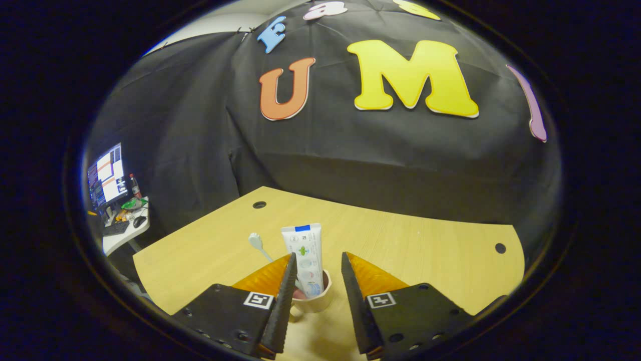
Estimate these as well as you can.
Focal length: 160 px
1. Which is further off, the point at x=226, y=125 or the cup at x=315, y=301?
The point at x=226, y=125.
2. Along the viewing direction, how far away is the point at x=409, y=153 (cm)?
Approximately 39.2 centimetres.
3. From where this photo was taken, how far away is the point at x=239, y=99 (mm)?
Approximately 668 millimetres.
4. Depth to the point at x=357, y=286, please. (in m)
Approximately 0.086 metres.
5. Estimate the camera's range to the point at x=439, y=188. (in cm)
Approximately 38.3 centimetres.
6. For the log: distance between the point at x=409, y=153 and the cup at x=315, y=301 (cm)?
Approximately 43.0 centimetres.
